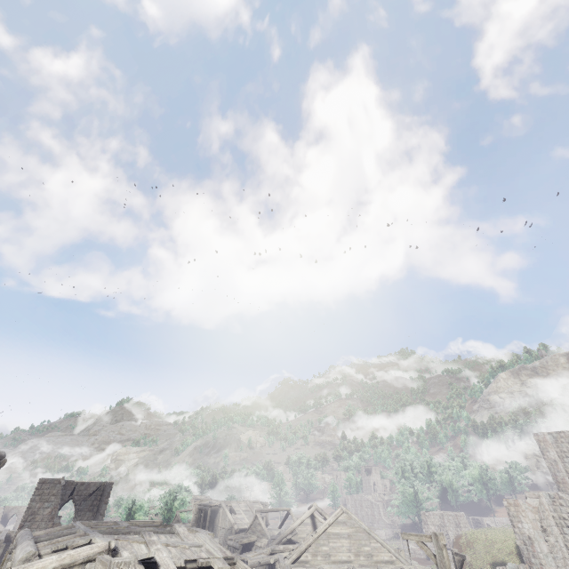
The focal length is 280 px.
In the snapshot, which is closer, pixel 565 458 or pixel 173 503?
pixel 565 458

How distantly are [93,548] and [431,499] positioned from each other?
223ft

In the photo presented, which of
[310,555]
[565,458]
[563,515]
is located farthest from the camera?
[565,458]

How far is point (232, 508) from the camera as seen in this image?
52500 millimetres

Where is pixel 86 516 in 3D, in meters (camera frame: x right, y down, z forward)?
(-19.59, 23.02, 28.17)

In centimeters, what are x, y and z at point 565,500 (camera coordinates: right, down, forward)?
(2386, 1828, 2412)

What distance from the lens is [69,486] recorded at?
28.6 meters

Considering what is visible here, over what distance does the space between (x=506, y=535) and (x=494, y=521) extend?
43.3 meters

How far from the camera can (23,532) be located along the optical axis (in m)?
12.8

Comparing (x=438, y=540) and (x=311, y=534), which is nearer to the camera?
(x=438, y=540)

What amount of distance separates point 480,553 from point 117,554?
33.3 meters

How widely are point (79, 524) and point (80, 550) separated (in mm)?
7855

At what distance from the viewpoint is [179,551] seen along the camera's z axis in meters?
10.7

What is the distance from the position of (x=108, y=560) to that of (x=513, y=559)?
117ft

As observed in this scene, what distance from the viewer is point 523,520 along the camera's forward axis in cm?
2180

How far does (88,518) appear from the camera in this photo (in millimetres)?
28172

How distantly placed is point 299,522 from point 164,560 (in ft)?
75.3

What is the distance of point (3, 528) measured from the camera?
62125 mm

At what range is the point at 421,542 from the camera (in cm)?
984

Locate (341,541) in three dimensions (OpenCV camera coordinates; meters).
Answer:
(4.04, 18.15, 20.06)

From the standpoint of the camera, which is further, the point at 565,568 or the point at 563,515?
the point at 563,515

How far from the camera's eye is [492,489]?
62.6 meters

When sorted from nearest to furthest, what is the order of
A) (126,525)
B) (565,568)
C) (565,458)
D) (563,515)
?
(126,525) < (565,568) < (563,515) < (565,458)
